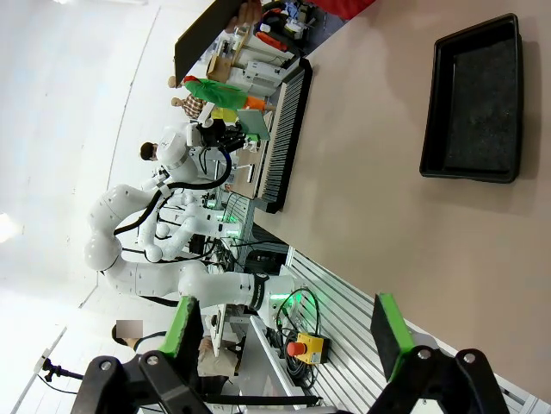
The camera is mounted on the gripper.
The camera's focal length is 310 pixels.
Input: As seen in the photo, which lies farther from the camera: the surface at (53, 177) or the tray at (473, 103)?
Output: The surface at (53, 177).
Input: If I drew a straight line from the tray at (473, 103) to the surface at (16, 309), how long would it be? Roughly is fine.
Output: Approximately 5.0 m.
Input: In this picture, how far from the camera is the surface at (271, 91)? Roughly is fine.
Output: Approximately 5.1 m.
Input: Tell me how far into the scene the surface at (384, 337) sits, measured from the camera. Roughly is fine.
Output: Approximately 0.1 m.
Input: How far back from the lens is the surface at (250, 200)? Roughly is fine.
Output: Approximately 2.1 m.
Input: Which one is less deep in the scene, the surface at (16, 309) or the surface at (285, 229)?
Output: The surface at (285, 229).
